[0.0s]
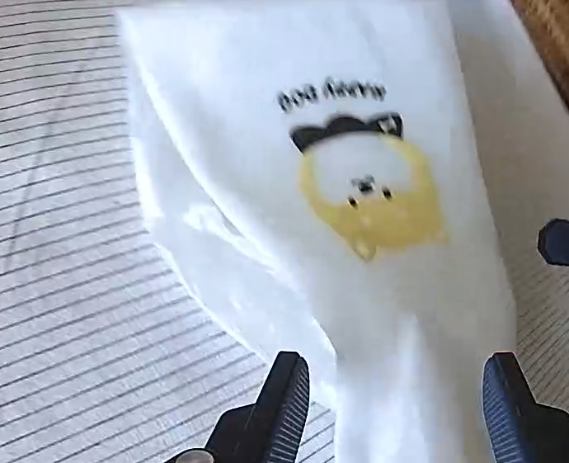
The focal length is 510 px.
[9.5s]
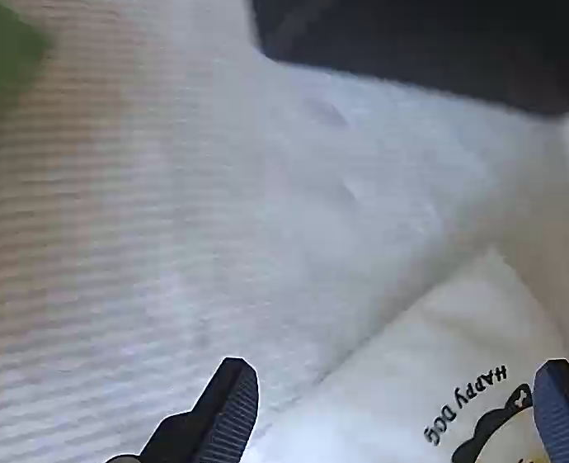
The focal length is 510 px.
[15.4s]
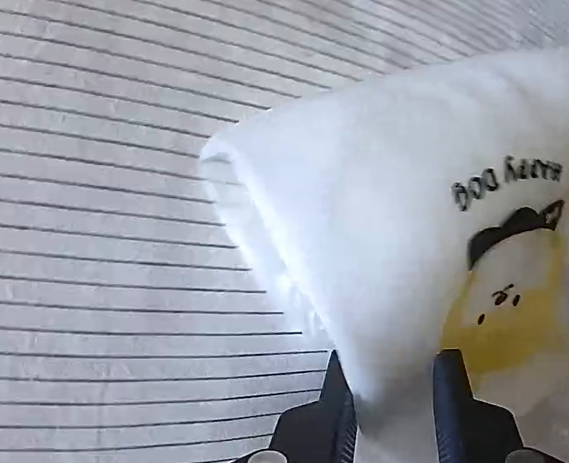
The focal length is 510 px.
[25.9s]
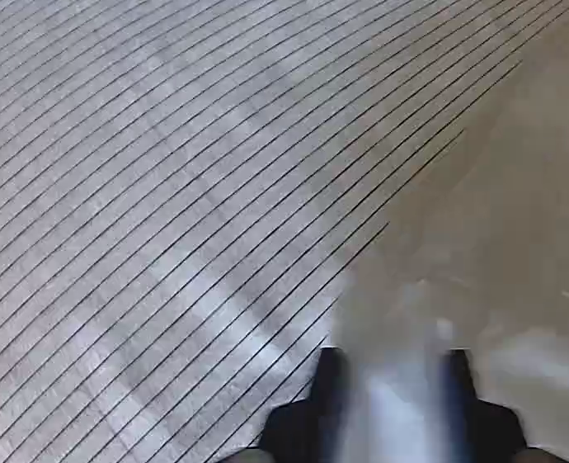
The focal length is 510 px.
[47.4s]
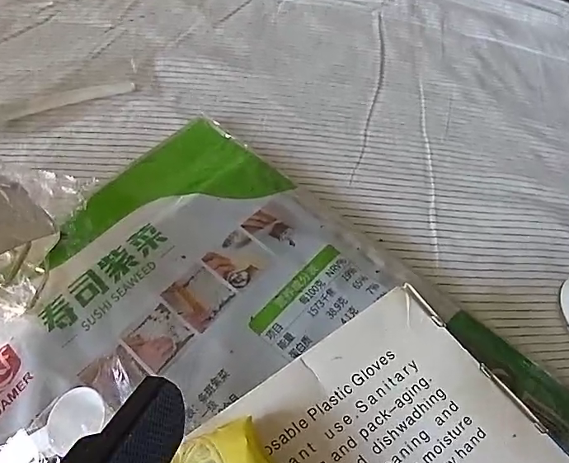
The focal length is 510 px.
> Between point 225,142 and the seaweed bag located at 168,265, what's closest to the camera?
seaweed bag located at 168,265
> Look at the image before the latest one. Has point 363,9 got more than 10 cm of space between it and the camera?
yes
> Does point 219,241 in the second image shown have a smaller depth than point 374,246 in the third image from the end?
no
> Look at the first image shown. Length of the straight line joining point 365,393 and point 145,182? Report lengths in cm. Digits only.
10.0
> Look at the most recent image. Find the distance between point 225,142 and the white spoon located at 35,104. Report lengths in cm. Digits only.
13.0
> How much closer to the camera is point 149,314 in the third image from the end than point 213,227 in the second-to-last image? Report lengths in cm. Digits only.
2.9
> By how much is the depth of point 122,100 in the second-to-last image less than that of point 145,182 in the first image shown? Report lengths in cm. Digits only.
2.8
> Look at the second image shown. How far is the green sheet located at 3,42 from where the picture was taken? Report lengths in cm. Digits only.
16.7
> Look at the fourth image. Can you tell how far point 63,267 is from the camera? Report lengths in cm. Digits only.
12.5
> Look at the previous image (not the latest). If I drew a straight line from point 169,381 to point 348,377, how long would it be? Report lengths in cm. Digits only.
4.7
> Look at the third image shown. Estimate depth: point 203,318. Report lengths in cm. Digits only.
11.3
